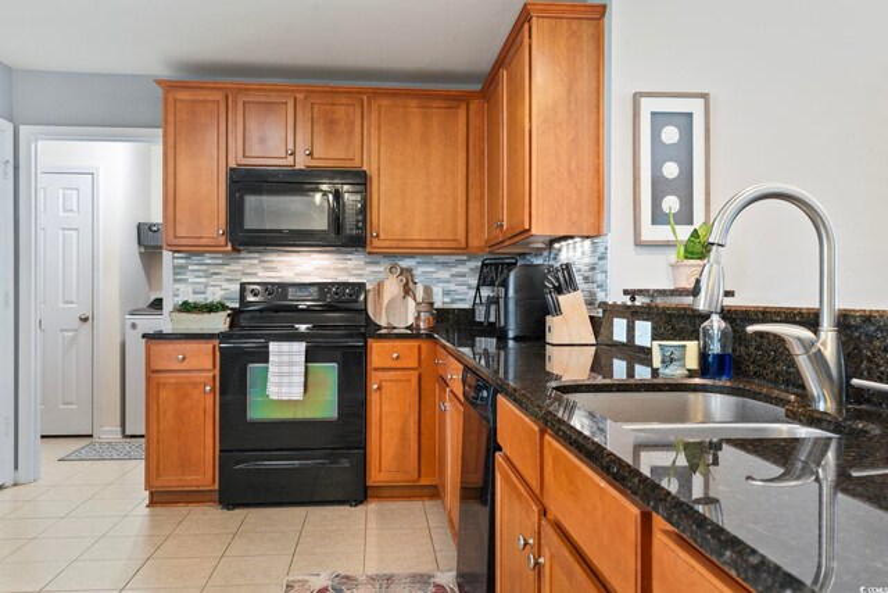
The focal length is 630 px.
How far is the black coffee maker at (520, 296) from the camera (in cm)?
289.3
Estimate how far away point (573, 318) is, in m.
2.535
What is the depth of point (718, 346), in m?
1.514
